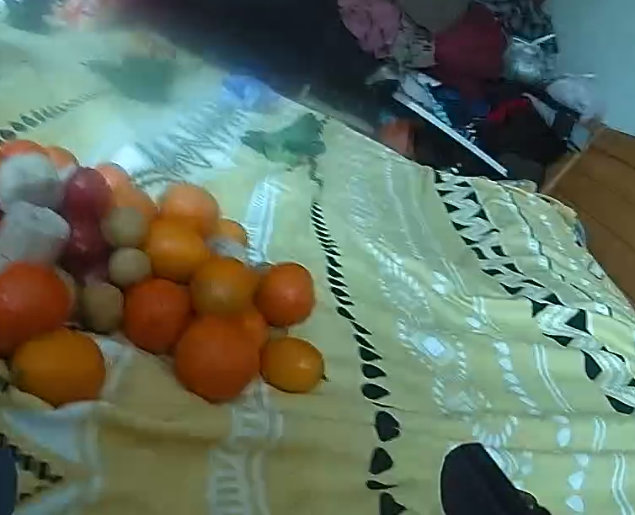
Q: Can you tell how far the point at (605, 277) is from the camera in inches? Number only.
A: 37.7
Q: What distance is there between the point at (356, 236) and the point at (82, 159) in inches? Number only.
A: 12.7
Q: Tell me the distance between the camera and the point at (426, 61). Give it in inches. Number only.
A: 59.7
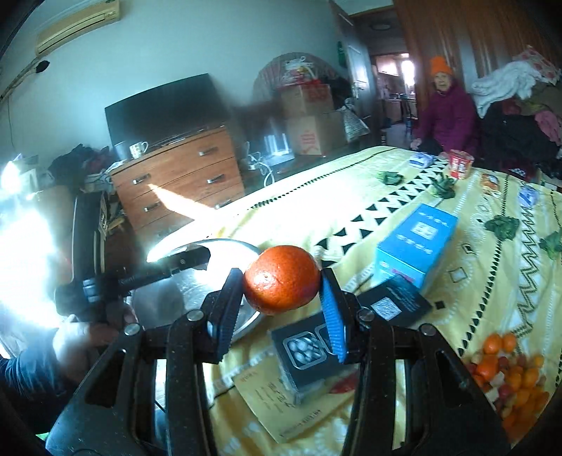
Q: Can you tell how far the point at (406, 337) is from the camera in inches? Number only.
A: 2.4
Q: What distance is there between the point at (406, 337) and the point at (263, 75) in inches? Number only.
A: 81.8
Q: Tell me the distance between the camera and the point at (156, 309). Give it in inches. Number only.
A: 14.0
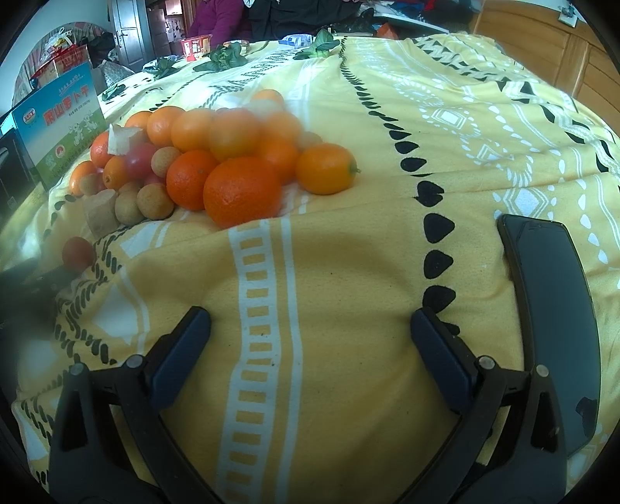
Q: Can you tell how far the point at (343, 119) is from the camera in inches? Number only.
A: 7.6
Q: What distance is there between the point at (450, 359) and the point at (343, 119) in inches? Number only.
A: 7.9
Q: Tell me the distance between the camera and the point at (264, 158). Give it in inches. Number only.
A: 5.4
